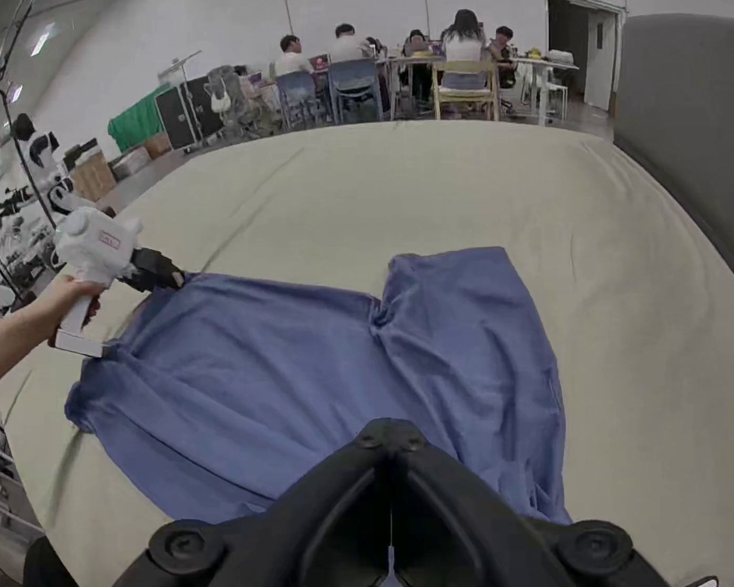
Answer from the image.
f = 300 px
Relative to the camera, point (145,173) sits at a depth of 4749 mm.
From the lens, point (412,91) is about 3662 mm away.
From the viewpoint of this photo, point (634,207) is 435 mm away.
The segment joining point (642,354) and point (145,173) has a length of 7106 mm.
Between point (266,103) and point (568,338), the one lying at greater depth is point (266,103).
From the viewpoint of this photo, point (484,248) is 383 mm away.
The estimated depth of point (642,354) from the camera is 234 mm.
